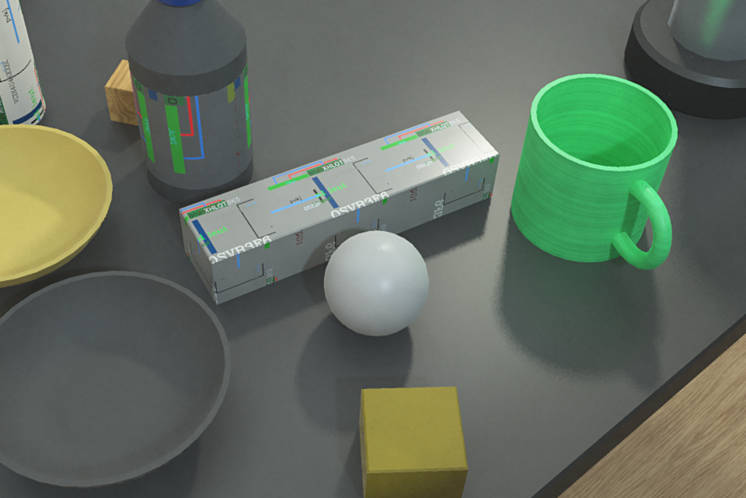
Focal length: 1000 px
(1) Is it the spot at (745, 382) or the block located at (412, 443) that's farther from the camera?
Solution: It's the spot at (745, 382).
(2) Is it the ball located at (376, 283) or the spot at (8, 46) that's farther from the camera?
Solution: It's the spot at (8, 46).
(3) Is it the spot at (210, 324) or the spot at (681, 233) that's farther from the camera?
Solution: It's the spot at (681, 233).
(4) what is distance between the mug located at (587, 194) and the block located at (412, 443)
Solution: About 0.179 metres apart.
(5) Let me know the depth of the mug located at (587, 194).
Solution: Depth: 0.553 metres.
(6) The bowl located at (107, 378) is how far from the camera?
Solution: Approximately 0.518 metres.
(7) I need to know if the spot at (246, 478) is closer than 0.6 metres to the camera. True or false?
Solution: true
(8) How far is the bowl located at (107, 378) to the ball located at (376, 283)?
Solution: Roughly 0.149 metres in a straight line.
